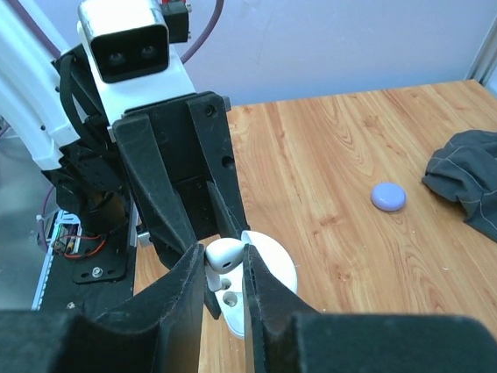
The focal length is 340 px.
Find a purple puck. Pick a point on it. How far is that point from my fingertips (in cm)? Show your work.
Where the fingertips would meet: pixel (224, 253), depth: about 14.9 cm
Purple puck: pixel (388, 197), depth: about 50.2 cm
Forward = object depth - fingertip depth = 50.2 - 14.9 = 35.3 cm
Right of the fingertips: about 22.7 cm
Down from the fingertips: about -3.6 cm
Straight-line distance = sqrt(forward^2 + right^2 + down^2) = sqrt(35.3^2 + 22.7^2 + (-3.6)^2) = 42.1 cm
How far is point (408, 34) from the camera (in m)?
0.670
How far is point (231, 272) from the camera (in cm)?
15.5
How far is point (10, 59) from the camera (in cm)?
28.6
